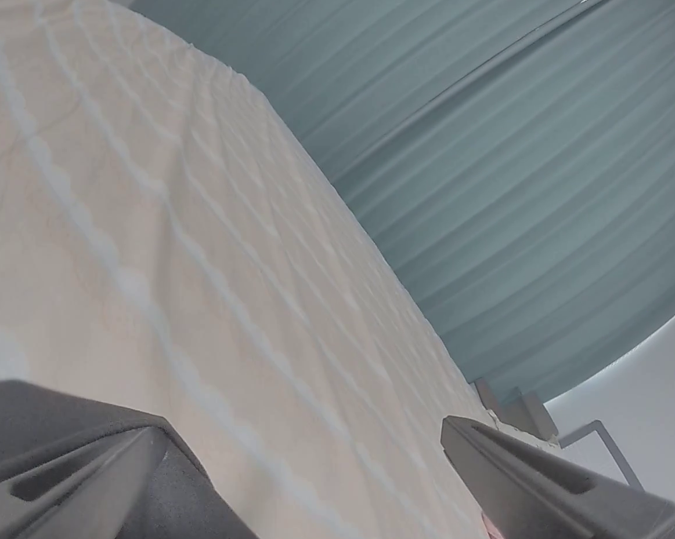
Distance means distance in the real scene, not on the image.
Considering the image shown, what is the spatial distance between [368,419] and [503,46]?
1529 mm

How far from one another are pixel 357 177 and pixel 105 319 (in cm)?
128.0

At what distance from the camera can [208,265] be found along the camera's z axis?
0.217 meters

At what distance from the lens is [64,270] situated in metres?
0.111

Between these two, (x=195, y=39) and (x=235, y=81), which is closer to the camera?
(x=235, y=81)

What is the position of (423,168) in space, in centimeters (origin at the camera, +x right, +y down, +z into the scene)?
(37.7, -43.4, 125.7)

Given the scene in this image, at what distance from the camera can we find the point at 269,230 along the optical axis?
1.164 ft

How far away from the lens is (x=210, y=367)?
165 mm

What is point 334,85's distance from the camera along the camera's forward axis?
1223 millimetres

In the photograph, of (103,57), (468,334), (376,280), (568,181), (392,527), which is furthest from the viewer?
(468,334)

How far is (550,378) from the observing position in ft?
4.779

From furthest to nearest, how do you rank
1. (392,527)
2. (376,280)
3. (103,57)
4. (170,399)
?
(376,280), (103,57), (392,527), (170,399)

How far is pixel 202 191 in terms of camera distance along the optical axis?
27.2cm

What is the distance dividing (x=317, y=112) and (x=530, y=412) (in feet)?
5.917

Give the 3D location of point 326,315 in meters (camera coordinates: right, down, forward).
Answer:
(-0.013, 0.054, 0.353)

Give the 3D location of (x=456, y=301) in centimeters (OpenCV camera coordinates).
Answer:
(56.8, 15.0, 139.8)

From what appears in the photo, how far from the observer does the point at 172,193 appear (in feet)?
0.732

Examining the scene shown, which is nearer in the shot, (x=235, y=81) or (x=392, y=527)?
(x=392, y=527)

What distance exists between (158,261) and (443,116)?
4.343ft

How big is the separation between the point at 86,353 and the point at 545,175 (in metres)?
1.557

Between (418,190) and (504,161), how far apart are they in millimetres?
405

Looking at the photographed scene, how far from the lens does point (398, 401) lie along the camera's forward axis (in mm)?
388

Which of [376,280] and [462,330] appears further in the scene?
[462,330]
